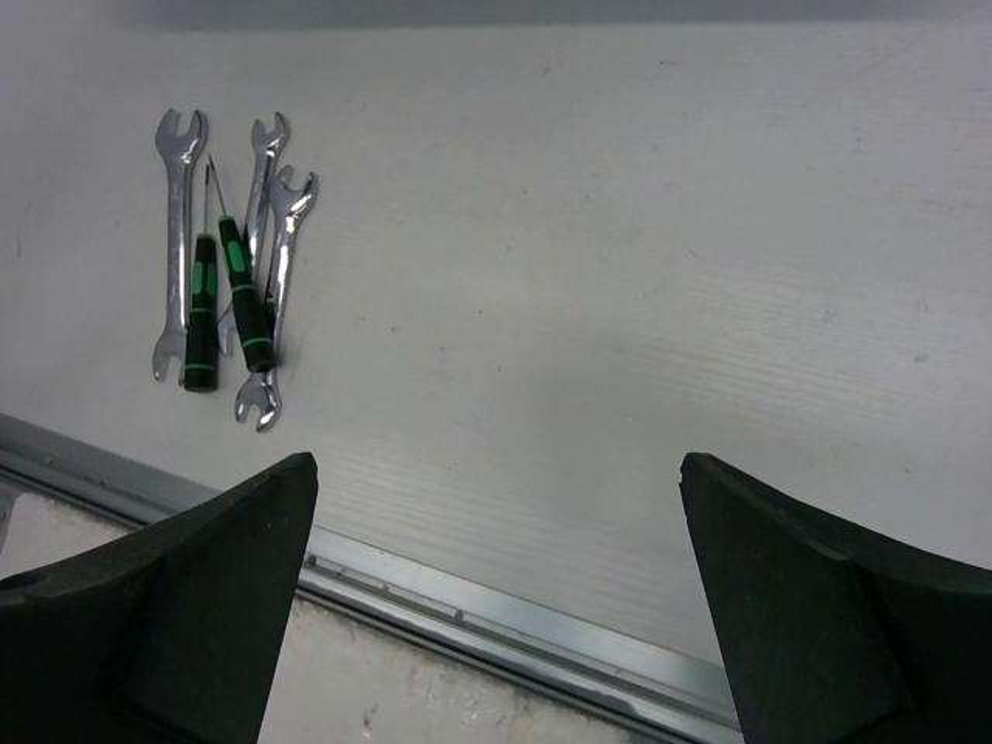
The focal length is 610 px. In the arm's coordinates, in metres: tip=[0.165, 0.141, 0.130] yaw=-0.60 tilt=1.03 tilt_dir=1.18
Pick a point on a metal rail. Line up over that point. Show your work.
Metal rail: at (512, 613)
Spot straight below the gripper: (603, 471)
Offset right in the image ≈ -0.046 m
Offset up in the image ≈ -0.065 m
Image right, in the arm's axes = (cos(yaw), sin(yaw)) = (cos(-0.60), sin(-0.60)) = (0.825, -0.565)
Image up, in the arm's axes = (-sin(yaw), cos(yaw)) = (0.565, 0.825)
Move = offset right × image right + offset up × image up = -0.046 × (0.825, -0.565) + (-0.065) × (0.565, 0.825) = (-0.075, -0.028) m
Goal = tip + move = (0.165, 0.141) + (-0.075, -0.028) = (0.090, 0.113) m
Length of the move = √((-0.075)² + (-0.028)²) = 0.080 m
Already lined up (within 0.02 m)? 0.080 ≥ 0.02, so no
